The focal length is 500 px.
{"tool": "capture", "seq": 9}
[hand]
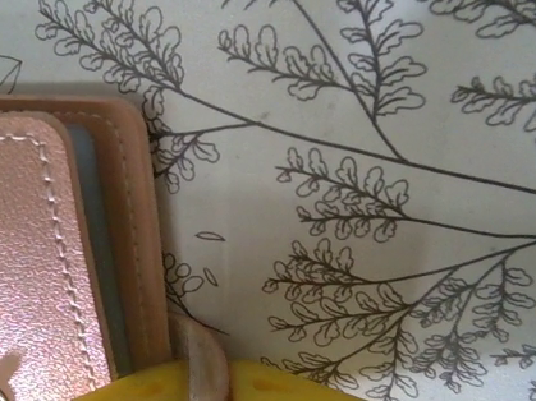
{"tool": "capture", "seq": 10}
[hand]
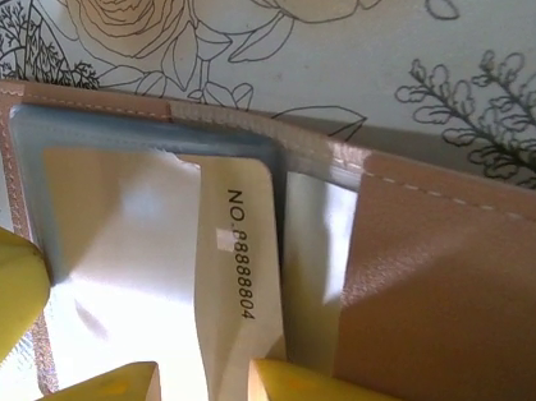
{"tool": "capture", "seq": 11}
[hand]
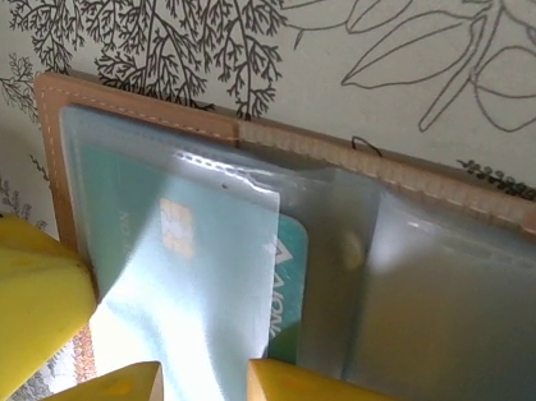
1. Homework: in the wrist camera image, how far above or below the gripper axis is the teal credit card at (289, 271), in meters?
up 0.026
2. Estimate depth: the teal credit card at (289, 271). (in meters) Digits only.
0.081
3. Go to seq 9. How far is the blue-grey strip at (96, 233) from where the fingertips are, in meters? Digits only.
0.037
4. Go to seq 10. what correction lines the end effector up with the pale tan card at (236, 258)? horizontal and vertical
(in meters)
right 0.005, then up 0.023
